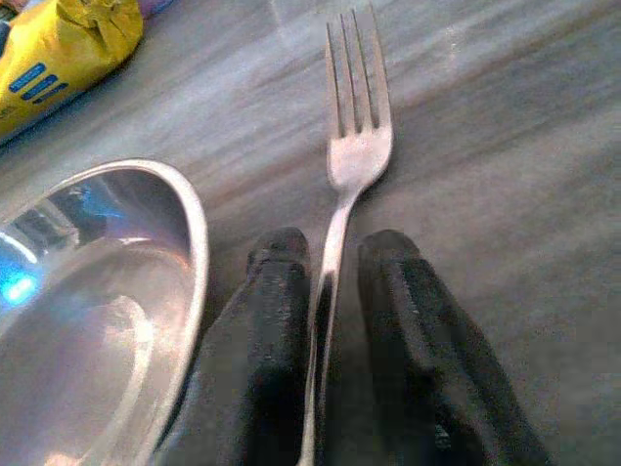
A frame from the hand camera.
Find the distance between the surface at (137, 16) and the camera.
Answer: About 34.5 cm
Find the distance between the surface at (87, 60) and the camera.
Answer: About 28.8 cm
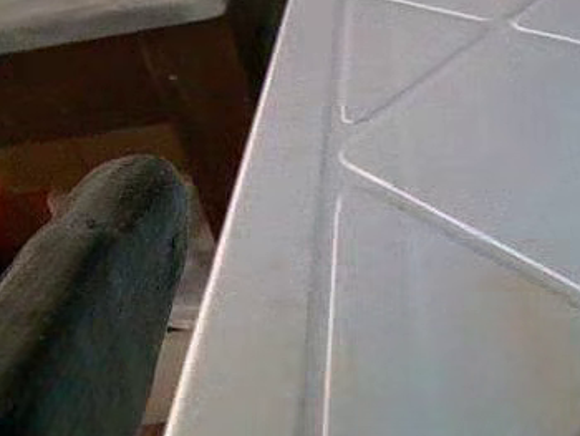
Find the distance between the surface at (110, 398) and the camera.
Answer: About 7.6 cm
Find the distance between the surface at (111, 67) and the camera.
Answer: About 42.8 cm
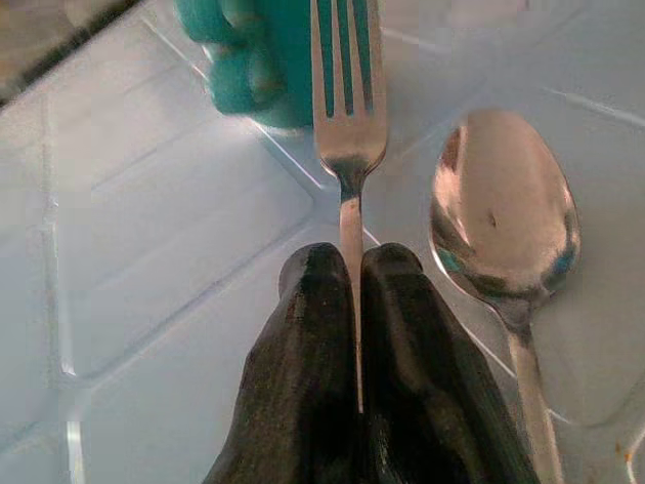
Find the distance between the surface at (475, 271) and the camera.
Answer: About 10.9 cm
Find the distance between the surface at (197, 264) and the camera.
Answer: About 15.8 cm
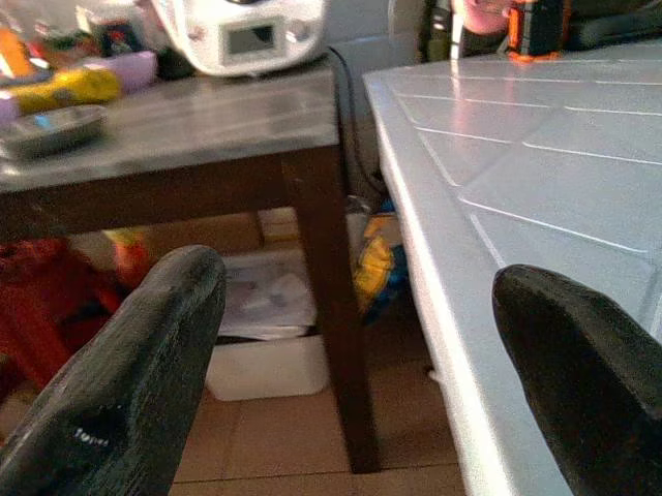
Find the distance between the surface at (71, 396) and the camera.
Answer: About 5.7 cm
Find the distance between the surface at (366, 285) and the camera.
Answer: About 86.5 cm
